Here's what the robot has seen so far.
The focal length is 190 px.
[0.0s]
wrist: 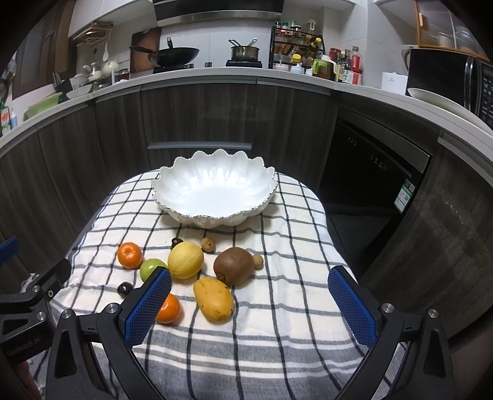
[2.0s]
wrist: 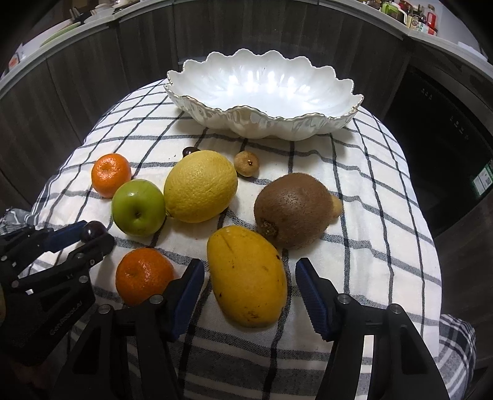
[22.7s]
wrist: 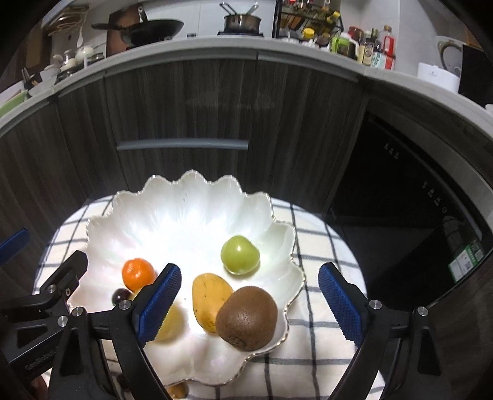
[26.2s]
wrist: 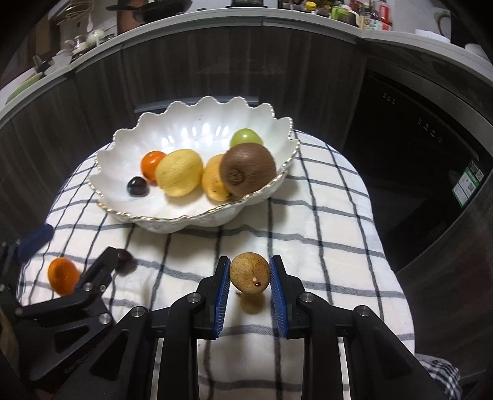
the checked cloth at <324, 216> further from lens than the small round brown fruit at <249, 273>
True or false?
True.
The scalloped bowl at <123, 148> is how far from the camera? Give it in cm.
About 24.8 centimeters.
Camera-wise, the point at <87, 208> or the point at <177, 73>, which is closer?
The point at <87, 208>.
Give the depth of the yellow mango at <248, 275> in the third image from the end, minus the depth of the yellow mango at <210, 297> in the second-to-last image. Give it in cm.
-7.5 centimeters.
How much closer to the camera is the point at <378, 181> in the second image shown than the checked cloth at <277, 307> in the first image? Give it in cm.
5.2 centimeters.
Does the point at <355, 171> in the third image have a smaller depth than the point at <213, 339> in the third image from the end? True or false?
False.
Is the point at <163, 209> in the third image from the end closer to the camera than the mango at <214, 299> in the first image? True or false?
True.
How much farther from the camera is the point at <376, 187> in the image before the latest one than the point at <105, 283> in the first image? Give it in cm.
24.9 centimeters.
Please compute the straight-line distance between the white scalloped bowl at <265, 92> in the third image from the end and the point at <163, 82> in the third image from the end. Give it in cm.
About 25.2 centimeters.
